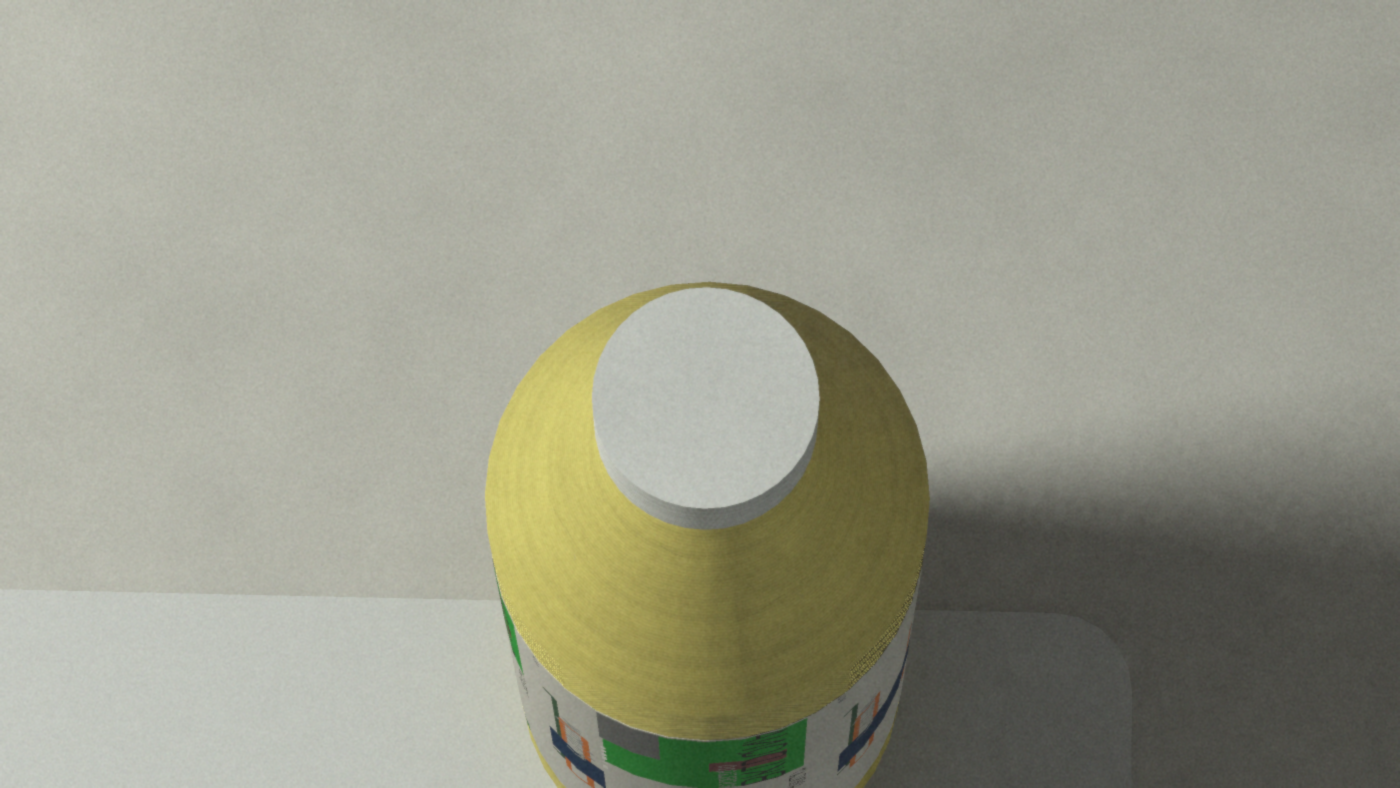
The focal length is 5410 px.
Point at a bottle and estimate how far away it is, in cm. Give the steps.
Position in the image: (708, 544)
Endpoints: (488, 535), (926, 535)
Apparent size = 926 − 488 = 438 px
Actual size ≈ 6.2 cm
Depth = focal length × actual size / apparent size = 5410 × 6.2 / 438 = 76.6 cm
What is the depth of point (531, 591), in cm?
76.2
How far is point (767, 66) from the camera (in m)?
0.93
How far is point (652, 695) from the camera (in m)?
0.76
